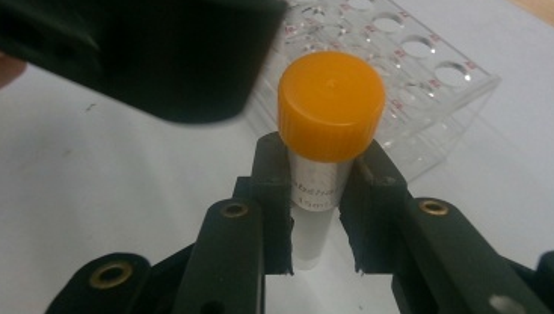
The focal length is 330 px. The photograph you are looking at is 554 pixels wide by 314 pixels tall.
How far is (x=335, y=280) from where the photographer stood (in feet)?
0.580

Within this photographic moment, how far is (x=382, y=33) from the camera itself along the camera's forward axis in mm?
176

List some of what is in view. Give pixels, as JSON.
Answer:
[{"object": "clear plastic rack", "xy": [424, 65]}]

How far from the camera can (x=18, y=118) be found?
250 millimetres

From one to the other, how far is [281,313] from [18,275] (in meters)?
0.149

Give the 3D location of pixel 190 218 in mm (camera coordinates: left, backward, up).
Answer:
(52, -201, -37)

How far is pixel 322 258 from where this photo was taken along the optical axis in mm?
183

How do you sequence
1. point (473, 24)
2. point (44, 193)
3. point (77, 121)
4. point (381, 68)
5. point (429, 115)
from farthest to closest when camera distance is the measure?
point (473, 24) > point (77, 121) > point (44, 193) > point (381, 68) > point (429, 115)

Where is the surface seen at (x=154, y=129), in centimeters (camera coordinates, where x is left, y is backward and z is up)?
(8.7, -23.9, 2.0)

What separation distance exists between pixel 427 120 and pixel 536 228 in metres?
0.112

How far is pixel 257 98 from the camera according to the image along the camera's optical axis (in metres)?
0.249

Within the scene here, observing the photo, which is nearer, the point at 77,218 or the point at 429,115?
the point at 429,115

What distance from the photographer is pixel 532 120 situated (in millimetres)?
225

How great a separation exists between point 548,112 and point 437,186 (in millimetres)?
111

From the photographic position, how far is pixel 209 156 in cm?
22.4

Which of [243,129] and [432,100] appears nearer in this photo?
[432,100]

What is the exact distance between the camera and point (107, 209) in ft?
0.679

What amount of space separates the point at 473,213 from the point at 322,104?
0.596ft
